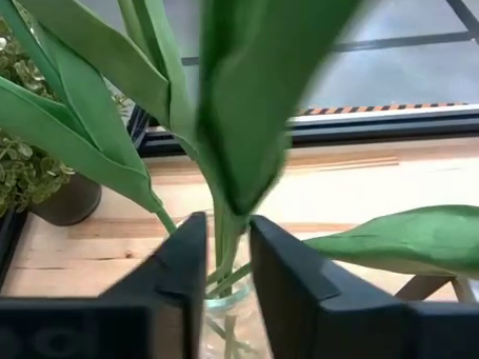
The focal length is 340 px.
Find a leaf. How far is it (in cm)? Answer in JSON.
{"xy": [464, 241], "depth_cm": 6.9}
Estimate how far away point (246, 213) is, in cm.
11.5
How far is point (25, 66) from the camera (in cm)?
18.9
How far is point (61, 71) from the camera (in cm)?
9.6
